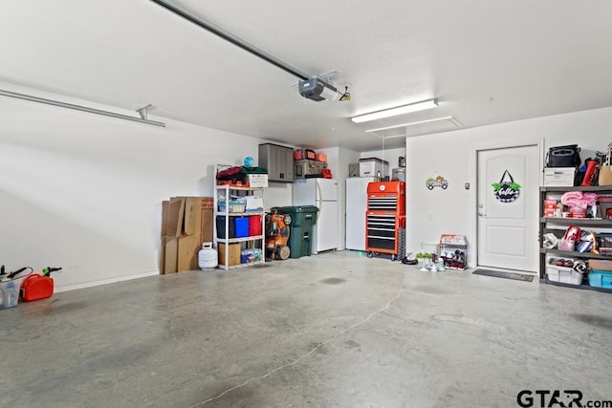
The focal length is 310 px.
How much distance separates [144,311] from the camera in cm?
339

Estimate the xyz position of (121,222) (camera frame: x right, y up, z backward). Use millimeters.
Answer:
(-2848, -281, -4746)

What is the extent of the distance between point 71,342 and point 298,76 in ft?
10.9

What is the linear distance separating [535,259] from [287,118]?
15.6 ft

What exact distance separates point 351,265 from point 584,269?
11.3 feet

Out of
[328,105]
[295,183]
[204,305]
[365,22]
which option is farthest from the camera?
[295,183]

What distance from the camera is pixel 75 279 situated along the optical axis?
429 cm

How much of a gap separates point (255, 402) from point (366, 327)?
140 cm

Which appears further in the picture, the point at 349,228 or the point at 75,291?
the point at 349,228

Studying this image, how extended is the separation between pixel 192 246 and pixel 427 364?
4.28 meters

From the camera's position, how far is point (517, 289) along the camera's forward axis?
4.25 metres

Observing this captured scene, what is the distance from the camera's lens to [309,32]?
8.50 feet

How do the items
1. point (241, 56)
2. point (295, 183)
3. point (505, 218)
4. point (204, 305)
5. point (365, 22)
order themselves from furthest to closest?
point (295, 183), point (505, 218), point (204, 305), point (241, 56), point (365, 22)

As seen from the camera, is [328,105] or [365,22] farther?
[328,105]

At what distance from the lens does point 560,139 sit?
4.81m

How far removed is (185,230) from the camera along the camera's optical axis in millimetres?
5254

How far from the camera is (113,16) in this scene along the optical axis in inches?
94.2

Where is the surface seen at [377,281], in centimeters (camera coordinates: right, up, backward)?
(108, -117, -465)

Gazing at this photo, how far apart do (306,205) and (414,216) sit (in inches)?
91.7

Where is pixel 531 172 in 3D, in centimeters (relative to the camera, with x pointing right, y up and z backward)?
(377, 53, -514)

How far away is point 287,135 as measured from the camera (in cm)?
644

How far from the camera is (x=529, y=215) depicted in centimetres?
515

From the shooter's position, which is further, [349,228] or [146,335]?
[349,228]
